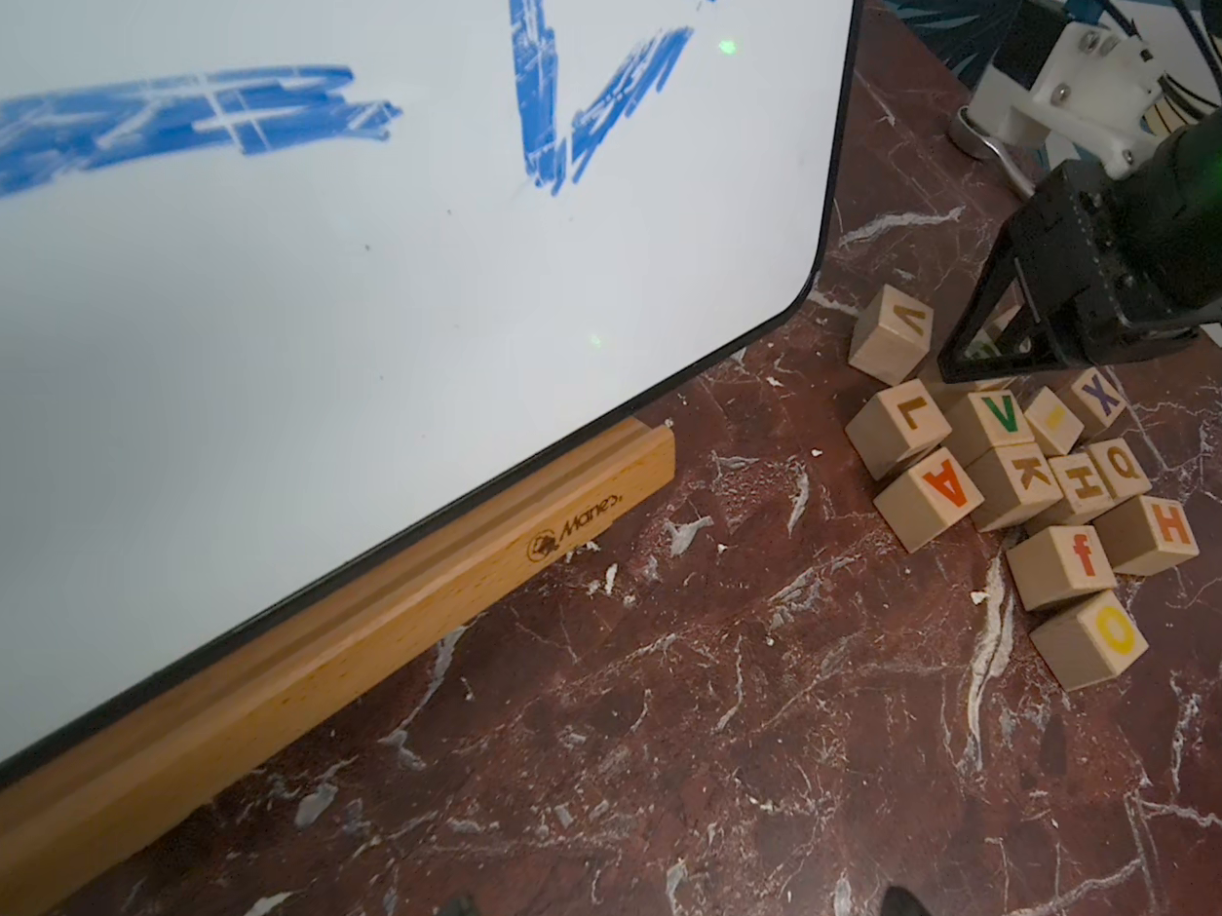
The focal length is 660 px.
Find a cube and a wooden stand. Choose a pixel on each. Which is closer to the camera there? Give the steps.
Cube: pixel (1091, 642), depth ≈ 29.0 cm
Wooden stand: pixel (130, 781), depth ≈ 13.8 cm
Compare the depths: 13.8 < 29.0
Answer: wooden stand
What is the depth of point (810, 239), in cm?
26.0
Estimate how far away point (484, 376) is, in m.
0.178
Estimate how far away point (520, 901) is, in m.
0.205
